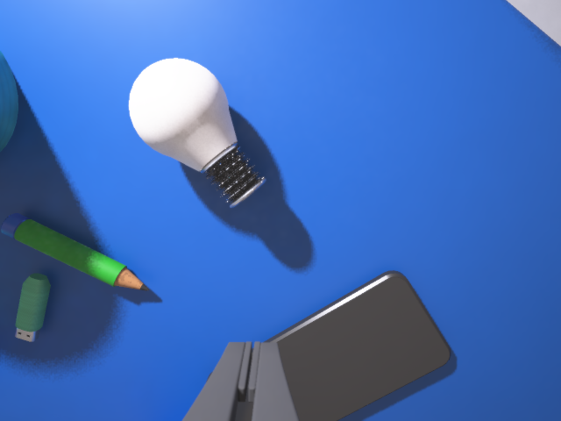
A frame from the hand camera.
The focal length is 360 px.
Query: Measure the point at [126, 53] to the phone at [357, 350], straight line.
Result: 22.8 centimetres.
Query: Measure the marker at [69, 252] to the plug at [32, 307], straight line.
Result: 4.9 centimetres.
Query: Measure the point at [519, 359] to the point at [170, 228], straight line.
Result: 24.5 centimetres.
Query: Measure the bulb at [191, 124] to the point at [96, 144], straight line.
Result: 8.5 centimetres.
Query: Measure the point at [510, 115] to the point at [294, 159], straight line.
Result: 12.7 centimetres.
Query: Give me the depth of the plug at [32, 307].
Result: 22.9 centimetres.
